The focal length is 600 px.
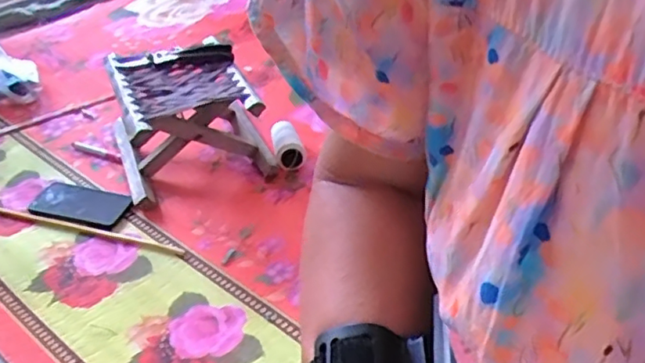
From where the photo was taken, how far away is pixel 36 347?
0.78 m

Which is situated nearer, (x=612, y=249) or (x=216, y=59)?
(x=612, y=249)

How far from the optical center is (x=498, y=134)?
216 millimetres

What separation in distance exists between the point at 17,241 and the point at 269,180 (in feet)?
1.35

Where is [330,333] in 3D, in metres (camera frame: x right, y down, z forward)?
(0.004, 0.071, 0.282)

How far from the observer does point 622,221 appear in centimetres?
18.0

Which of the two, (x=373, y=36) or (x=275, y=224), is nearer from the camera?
(x=373, y=36)

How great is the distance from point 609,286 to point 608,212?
0.079 ft

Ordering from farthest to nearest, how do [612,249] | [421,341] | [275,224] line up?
[275,224] → [421,341] → [612,249]

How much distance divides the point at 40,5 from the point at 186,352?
1.17m

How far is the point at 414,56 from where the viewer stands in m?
0.25

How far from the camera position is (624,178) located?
0.18 metres

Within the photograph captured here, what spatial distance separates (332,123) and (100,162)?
91.4cm

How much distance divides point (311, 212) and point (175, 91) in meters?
0.70

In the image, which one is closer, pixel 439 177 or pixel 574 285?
pixel 574 285

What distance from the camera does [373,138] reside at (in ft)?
0.97

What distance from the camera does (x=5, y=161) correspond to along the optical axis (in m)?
1.09

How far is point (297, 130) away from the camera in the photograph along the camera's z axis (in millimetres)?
1147

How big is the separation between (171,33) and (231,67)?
533mm

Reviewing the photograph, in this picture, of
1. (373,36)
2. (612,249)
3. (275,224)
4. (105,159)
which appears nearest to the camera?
(612,249)

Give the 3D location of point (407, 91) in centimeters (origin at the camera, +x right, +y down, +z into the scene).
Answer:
(3.8, -4.0, 26.8)

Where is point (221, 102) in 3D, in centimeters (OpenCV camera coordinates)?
(-16.7, -13.2, 100.1)

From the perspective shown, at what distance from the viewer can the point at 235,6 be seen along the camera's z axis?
165.3 cm
